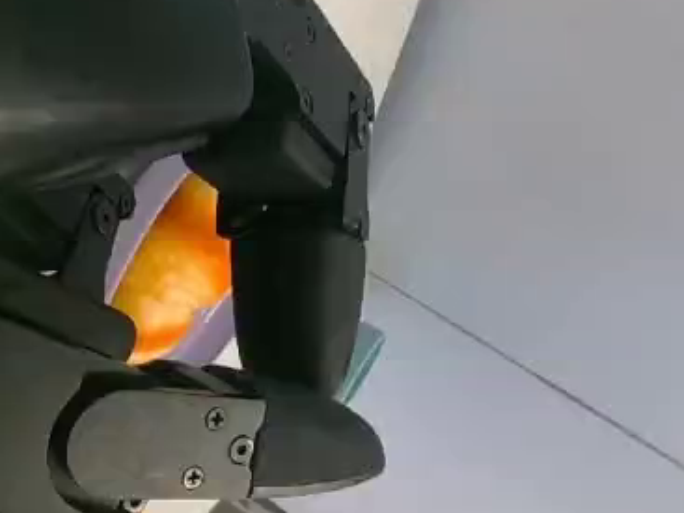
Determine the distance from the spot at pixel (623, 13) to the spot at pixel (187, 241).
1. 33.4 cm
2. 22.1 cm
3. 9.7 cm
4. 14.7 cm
1
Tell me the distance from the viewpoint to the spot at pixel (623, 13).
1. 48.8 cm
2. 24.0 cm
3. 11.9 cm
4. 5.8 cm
1
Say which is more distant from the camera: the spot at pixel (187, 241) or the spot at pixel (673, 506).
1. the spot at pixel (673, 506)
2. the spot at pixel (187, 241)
1
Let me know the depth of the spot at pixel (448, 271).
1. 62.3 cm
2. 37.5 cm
1
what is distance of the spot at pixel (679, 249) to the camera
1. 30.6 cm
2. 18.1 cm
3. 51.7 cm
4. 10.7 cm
3
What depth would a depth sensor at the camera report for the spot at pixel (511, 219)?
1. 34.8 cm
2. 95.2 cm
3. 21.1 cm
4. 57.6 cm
4
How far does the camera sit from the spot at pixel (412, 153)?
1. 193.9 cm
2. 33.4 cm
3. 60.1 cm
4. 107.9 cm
3
